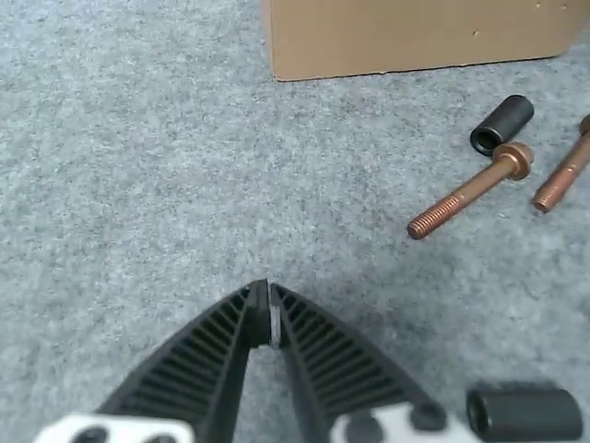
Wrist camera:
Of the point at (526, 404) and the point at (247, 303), the point at (526, 404) is lower.
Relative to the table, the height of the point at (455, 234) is 0 in.
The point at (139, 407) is 3 in above the table.
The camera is 7 in above the table.
